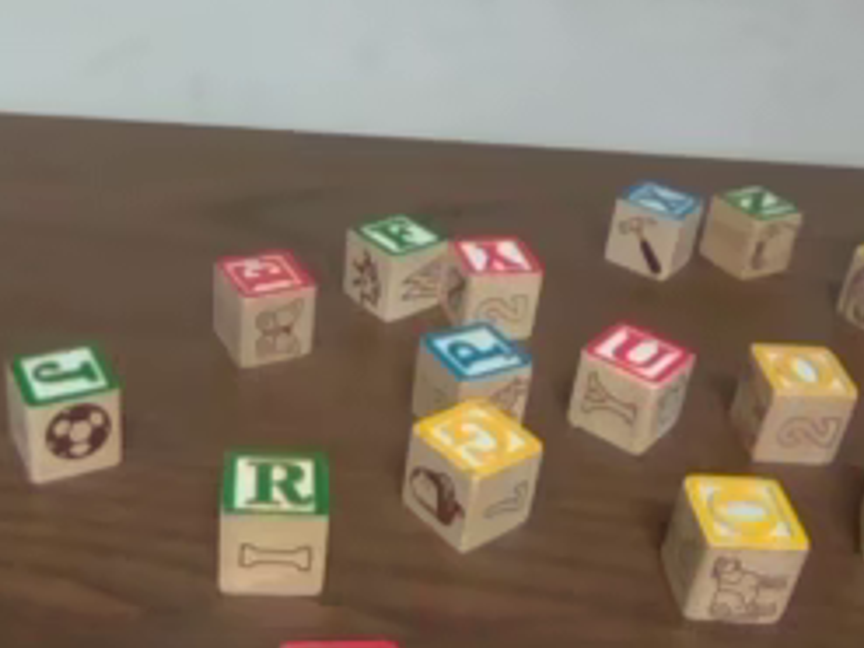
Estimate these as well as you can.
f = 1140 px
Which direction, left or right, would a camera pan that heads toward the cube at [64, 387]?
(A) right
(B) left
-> (B) left
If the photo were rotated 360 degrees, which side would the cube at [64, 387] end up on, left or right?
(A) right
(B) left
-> (B) left
